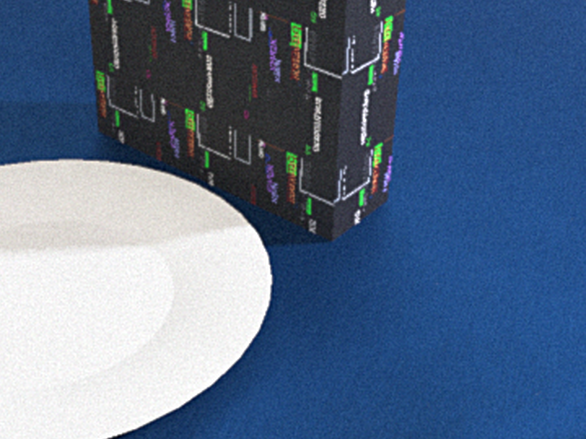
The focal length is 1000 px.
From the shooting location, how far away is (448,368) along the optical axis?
0.517m

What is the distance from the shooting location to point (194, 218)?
1.976ft

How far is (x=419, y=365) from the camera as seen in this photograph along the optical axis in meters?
0.518

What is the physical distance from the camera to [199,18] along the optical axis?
23.43 inches

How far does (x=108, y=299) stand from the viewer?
1.802ft

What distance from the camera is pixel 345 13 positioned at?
523 mm

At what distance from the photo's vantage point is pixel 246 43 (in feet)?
1.899
